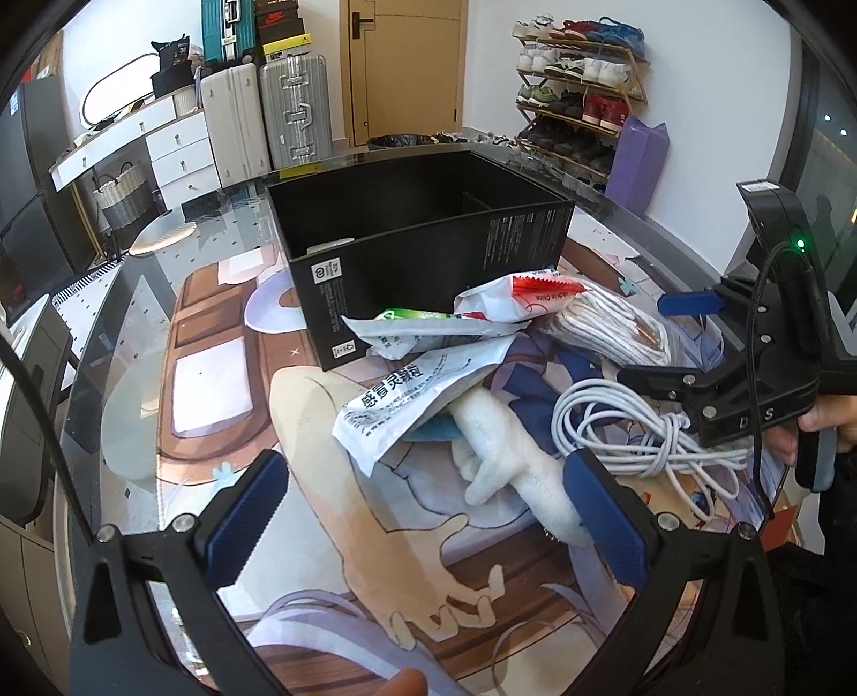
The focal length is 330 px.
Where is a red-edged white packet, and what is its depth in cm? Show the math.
Pixel: (536, 293)
Opposite edges: (515, 273), (522, 320)
Size in pixels = sqrt((522 - 515)**2 + (320 - 273)**2) = 48 px
True size ~ 2.2 cm
Depth = focal length * true size / size in pixels = 330 * 2.2 / 48 = 15.1 cm
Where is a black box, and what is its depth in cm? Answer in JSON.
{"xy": [438, 221], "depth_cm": 14.7}
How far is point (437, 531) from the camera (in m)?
0.126
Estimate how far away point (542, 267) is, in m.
0.211
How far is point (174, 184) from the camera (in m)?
1.177
